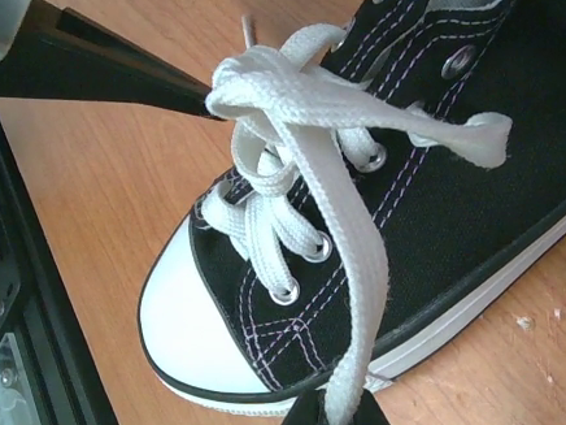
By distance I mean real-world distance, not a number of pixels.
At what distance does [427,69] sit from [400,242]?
1.85 inches

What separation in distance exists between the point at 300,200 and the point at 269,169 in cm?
1.2

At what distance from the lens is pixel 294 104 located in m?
0.081

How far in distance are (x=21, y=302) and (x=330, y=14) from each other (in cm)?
29.2

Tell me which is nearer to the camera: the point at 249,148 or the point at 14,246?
the point at 249,148

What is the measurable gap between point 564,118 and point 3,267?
1.239 ft

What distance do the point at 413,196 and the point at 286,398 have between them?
2.99 inches

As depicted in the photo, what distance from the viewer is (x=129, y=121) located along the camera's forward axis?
299 mm

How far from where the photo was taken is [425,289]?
0.436 feet

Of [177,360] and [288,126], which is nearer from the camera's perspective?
[288,126]

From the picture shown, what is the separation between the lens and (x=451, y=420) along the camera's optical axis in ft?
0.495

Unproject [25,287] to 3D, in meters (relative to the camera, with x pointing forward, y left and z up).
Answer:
(0.358, 0.174, -0.051)

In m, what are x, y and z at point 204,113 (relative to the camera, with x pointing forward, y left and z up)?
(0.178, 0.026, 0.033)

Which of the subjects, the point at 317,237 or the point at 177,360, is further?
the point at 177,360

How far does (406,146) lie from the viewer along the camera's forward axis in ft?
0.450

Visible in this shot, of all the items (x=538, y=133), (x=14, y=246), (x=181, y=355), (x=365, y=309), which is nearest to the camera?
(x=365, y=309)

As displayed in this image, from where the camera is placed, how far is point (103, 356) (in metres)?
0.290

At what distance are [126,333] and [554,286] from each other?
0.713ft

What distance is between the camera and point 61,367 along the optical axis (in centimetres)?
32.9

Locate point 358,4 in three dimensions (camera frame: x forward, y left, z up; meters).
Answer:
(0.196, -0.029, 0.079)

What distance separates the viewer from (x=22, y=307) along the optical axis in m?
0.370

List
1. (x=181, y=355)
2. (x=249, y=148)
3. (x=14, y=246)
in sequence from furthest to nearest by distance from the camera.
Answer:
(x=14, y=246) → (x=181, y=355) → (x=249, y=148)

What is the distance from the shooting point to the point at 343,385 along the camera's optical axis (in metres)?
0.078
